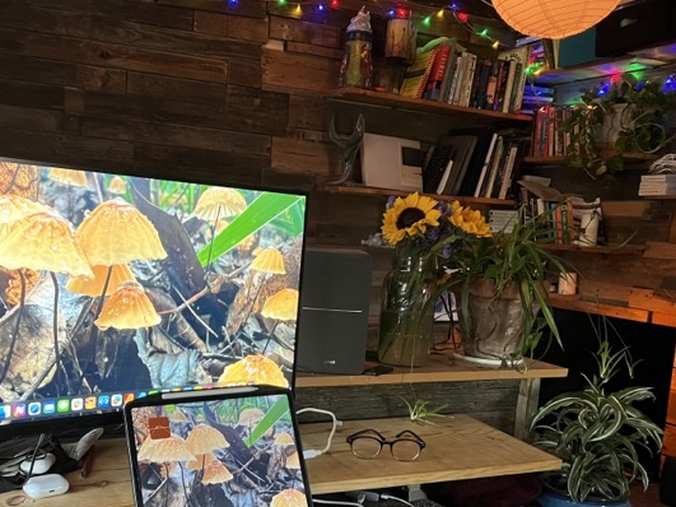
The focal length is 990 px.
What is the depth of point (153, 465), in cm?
151.2
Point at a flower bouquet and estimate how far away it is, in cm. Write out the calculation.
Pixel: (419, 270)
Opposite edges: (394, 363), (438, 200)
Size in the image = sqrt((438 - 394)**2 + (363 - 200)**2) = 169 px
True size ~ 33.3 cm
Depth = focal length * true size / size in the image = 990 * 33.3 / 169 = 195.1 cm
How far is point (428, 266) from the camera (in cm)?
196.1
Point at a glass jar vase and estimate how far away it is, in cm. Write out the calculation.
Pixel: (408, 310)
Opposite edges: (401, 366), (414, 252)
Size in the image = sqrt((414 - 401)**2 + (366 - 252)**2) = 115 px
True size ~ 22.7 cm
Depth = focal length * true size / size in the image = 990 * 22.7 / 115 = 195.4 cm
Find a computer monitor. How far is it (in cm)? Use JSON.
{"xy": [93, 292], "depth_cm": 155.0}
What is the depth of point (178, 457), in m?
1.53
